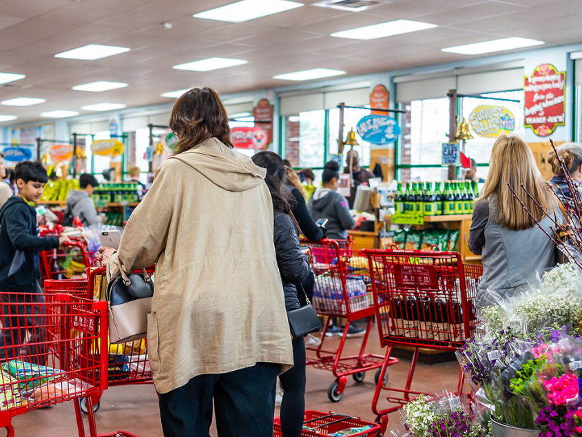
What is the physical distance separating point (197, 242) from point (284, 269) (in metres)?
0.80

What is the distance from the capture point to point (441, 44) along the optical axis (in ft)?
33.3

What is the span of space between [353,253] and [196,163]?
3648mm

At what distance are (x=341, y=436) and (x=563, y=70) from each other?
320 inches

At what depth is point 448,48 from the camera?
10487 mm

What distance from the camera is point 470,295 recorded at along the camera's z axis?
4.30 m

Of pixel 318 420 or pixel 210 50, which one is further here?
pixel 210 50

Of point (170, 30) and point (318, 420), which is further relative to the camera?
point (170, 30)

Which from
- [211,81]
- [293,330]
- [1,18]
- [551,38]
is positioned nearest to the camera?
[293,330]

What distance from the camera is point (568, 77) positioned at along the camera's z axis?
33.8 ft

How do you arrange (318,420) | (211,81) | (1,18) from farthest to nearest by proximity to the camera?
(211,81) → (1,18) → (318,420)

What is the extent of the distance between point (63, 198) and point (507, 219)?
853 cm

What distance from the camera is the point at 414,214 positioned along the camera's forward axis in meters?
6.57

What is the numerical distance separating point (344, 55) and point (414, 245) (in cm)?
489

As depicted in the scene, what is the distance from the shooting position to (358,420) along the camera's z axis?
3.91 meters

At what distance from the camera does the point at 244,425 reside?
260cm

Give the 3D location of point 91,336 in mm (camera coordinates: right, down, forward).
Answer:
(-739, 434, 2744)

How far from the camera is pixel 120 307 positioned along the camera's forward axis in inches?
105

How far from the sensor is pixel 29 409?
2566 millimetres

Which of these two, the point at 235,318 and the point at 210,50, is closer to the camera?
the point at 235,318

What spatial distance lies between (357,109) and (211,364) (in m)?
10.5

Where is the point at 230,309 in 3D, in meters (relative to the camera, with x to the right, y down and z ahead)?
(-0.20, 0.30, 2.51)

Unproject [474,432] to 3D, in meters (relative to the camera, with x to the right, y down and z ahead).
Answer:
(0.60, 0.70, 2.47)
